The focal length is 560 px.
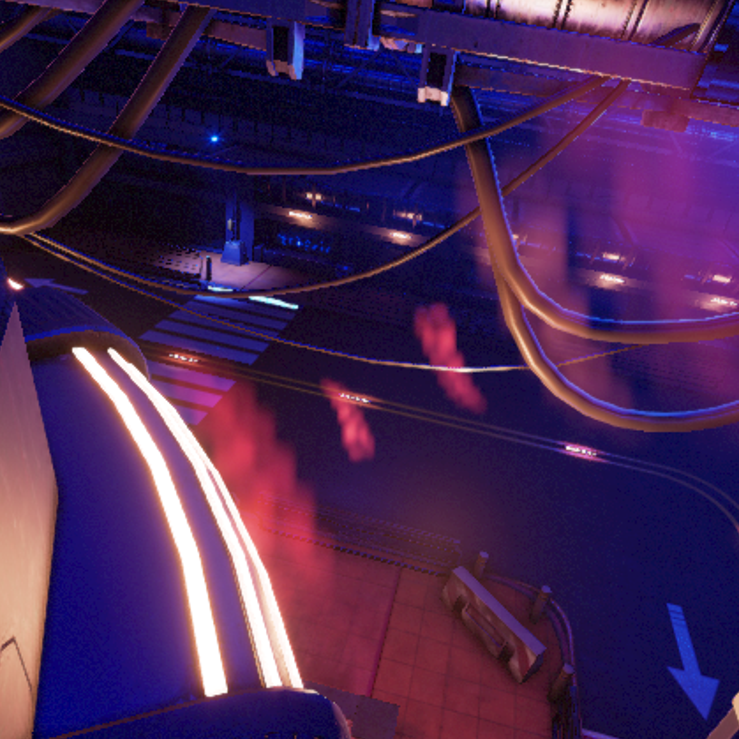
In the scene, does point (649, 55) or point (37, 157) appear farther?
point (37, 157)

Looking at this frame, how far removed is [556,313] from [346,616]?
31.1 ft

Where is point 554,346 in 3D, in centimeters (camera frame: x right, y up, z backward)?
(813, 96, -2439)

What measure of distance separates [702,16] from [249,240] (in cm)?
2715

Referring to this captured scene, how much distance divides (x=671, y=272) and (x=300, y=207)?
1786 cm

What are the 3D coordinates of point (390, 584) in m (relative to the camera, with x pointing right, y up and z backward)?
(0.52, -5.08, -13.04)

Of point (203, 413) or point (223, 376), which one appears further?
point (223, 376)

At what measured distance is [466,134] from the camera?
14.9 ft

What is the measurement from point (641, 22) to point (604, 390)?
20.8 metres

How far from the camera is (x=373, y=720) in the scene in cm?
1026

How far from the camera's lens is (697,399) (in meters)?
23.3

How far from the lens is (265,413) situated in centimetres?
1870

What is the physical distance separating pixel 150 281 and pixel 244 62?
21595 millimetres

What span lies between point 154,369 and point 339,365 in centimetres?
666

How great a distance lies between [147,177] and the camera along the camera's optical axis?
96.8 ft

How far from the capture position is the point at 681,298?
1014 inches

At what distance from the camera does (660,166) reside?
23.5m

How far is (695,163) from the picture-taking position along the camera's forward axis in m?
24.3

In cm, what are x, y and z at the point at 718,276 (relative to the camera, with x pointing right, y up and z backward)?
(1583, 418, -2510)

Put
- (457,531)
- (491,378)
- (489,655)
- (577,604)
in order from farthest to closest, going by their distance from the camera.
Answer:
(491,378), (457,531), (577,604), (489,655)

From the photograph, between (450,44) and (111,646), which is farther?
(450,44)

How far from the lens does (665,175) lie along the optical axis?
24541 millimetres

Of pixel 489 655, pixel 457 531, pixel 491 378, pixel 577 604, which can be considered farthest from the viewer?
pixel 491 378
